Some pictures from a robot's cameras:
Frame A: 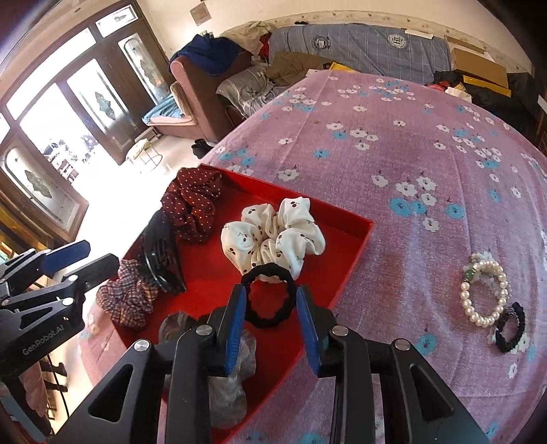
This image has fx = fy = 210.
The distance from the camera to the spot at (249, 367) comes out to 12.2 cm.
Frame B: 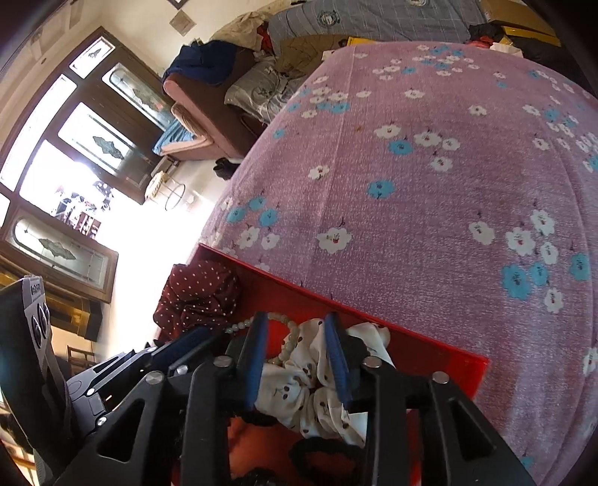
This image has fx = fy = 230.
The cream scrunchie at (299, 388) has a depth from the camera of 11.9 cm.
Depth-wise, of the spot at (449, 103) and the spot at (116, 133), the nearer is the spot at (449, 103).
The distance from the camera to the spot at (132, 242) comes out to 240.6 cm.
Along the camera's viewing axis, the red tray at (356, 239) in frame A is 19.2 cm out.
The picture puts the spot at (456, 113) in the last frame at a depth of 16.3 cm.
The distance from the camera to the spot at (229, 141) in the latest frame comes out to 151.0 cm.
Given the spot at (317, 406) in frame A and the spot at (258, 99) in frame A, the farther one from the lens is the spot at (258, 99) in frame A.
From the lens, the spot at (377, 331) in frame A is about 14.9 cm away.
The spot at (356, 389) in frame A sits 4.6 cm from the camera.
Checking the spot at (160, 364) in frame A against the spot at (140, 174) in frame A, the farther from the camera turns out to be the spot at (140, 174) in frame A.
